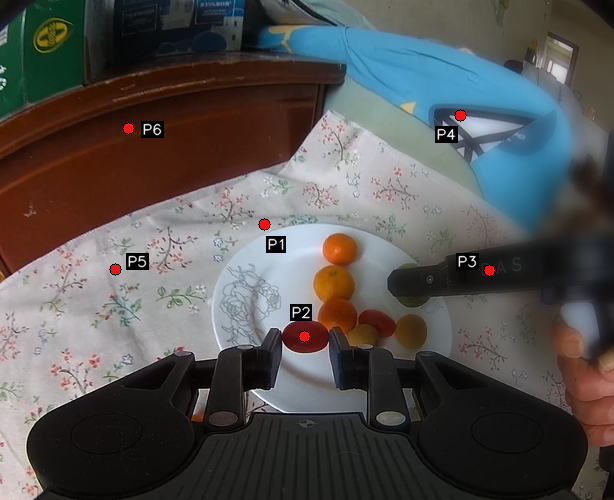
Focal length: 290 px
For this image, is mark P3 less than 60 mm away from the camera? no
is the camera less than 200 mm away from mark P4 no
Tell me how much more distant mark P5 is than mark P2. 84 mm
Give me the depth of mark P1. 300 mm
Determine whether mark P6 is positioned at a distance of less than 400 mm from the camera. yes
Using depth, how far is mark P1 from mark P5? 163 mm
